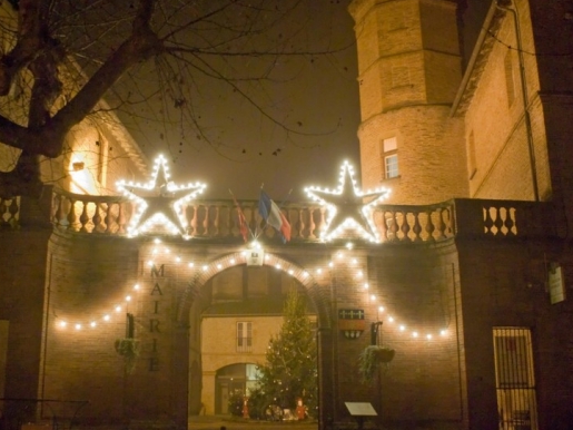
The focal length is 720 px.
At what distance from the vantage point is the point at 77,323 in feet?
54.1

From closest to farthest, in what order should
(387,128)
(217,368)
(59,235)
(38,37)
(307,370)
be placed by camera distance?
(38,37) → (59,235) → (387,128) → (307,370) → (217,368)

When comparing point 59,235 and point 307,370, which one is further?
point 307,370

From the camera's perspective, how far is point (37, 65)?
423 inches

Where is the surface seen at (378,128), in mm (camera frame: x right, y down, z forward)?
(3319, -3104, 26013)

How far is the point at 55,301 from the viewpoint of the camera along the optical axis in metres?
16.3

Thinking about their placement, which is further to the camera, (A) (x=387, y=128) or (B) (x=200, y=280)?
(A) (x=387, y=128)

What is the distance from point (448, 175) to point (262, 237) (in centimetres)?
977

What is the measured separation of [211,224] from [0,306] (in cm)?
523

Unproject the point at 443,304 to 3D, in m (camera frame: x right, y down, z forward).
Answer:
(3.79, 2.17, 17.57)

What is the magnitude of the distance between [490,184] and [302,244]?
7.48 metres

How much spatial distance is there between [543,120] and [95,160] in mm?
15476

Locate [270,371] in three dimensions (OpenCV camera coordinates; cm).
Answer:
(-75, 747, 3442)

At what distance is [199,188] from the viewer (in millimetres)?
17327

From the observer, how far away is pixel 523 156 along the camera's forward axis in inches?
749

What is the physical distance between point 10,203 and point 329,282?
7.68 metres

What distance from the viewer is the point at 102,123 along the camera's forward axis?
25371 mm

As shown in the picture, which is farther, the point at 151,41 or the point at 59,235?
the point at 59,235

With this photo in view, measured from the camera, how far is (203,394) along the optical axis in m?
41.8

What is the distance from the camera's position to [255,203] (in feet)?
57.8

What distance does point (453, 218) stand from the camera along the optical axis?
17.4 m

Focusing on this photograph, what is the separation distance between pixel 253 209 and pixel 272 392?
728 inches

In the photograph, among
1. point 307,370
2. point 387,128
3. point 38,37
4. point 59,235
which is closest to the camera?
point 38,37
